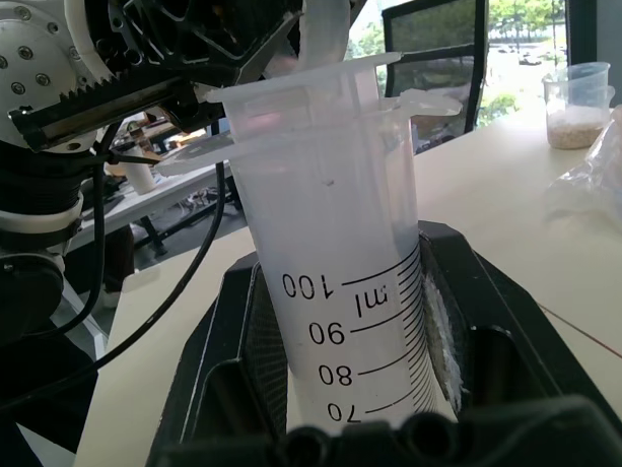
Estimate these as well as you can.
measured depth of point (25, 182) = 194 millimetres.
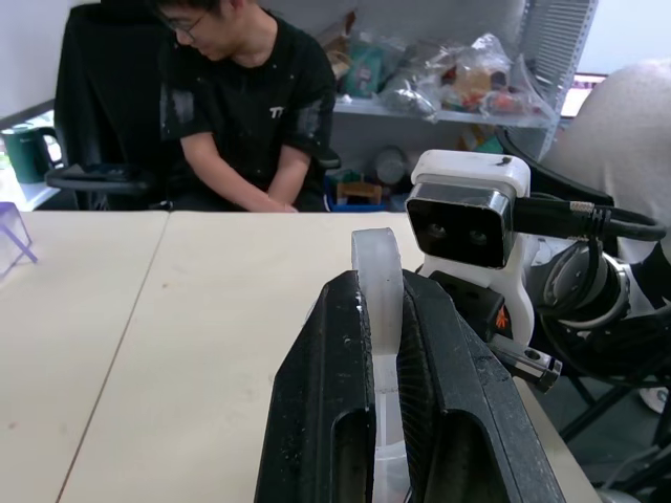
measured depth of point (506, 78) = 1354 millimetres.
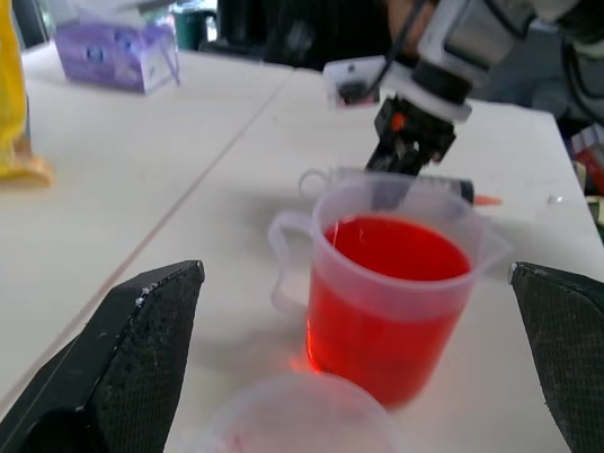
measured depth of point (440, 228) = 257 millimetres.
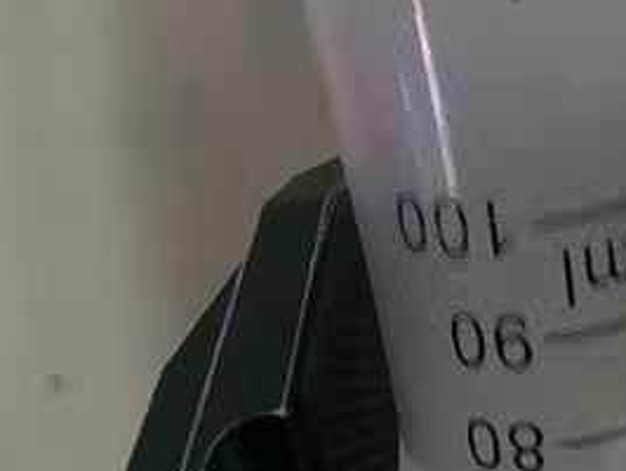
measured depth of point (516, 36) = 67 millimetres.
